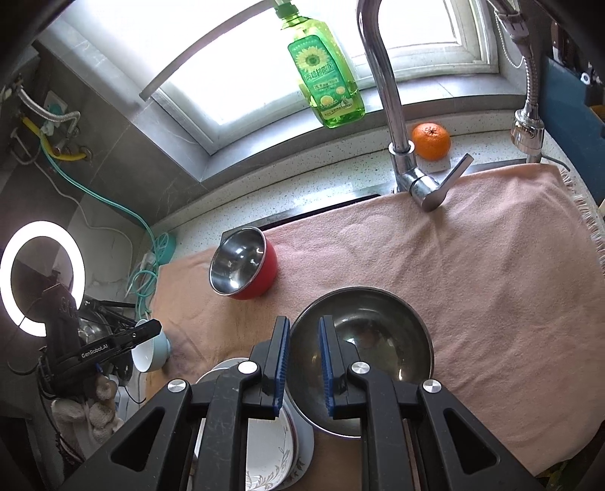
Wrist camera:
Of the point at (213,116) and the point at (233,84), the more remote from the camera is the point at (213,116).
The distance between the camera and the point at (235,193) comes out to 20.7 inches.
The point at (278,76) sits 15.3 inches from the camera.
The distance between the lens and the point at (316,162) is 17.5 inches.
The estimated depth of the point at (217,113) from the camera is 18.2 inches.
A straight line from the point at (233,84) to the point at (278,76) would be 4.1 inches long.
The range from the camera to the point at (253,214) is 19.3 inches.
